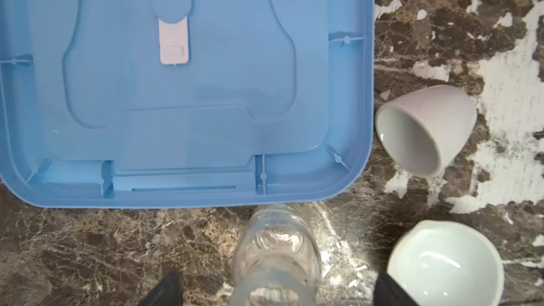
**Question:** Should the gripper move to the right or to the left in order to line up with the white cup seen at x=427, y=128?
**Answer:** right

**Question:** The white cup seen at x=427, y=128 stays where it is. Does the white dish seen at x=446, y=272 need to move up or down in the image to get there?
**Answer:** up

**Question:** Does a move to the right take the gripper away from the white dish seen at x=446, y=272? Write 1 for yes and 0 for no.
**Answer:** 0

